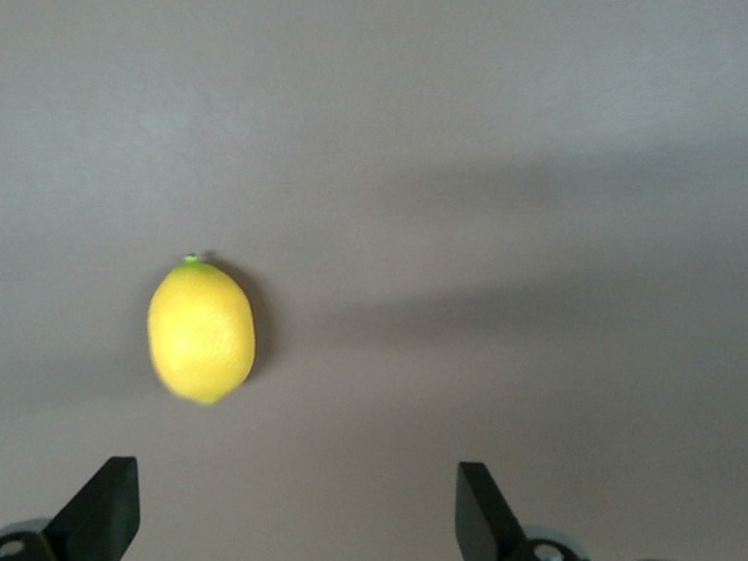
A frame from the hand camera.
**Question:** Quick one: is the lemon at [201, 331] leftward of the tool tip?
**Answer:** yes

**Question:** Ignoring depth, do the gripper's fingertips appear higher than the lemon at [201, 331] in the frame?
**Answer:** no

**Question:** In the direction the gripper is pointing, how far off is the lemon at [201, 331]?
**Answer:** approximately 153 mm

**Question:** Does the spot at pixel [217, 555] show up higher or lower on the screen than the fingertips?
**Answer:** lower

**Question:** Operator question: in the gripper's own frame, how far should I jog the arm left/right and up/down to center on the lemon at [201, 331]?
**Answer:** 66 mm left; 21 mm up

